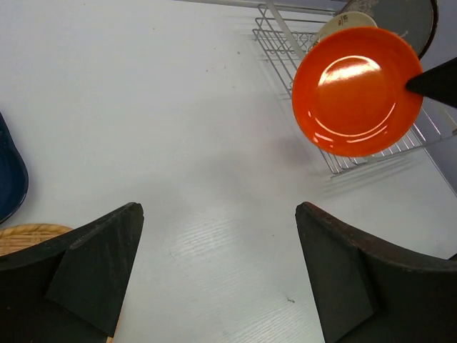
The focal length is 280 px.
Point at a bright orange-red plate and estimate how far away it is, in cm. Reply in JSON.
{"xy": [354, 107], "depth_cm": 33.8}
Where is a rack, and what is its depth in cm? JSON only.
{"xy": [283, 51], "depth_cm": 64.1}
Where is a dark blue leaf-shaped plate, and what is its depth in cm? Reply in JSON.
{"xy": [13, 171], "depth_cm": 31.7}
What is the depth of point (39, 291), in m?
0.069
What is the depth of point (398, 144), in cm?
65.4
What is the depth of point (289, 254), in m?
0.425
